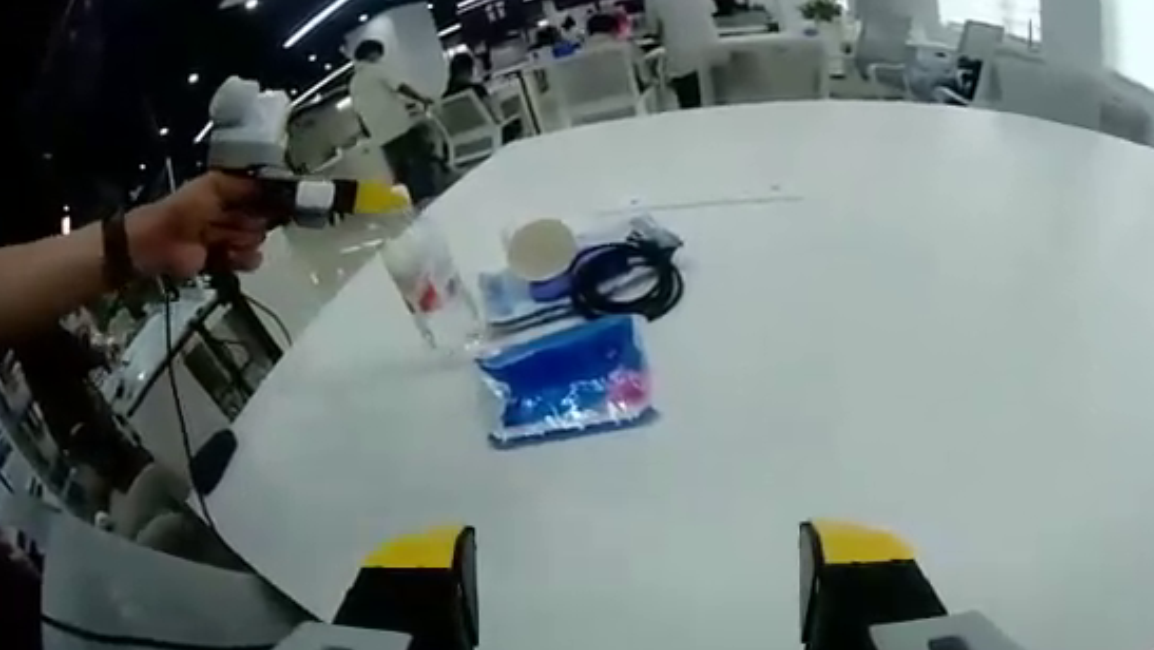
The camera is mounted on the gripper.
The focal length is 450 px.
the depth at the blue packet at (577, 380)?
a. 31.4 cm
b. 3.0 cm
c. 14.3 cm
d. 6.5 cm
a
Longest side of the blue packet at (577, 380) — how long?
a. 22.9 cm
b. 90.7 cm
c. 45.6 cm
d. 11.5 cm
d
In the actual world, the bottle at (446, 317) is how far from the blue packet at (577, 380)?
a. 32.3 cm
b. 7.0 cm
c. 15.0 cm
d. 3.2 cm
c
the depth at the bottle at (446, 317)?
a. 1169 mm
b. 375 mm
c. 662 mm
b
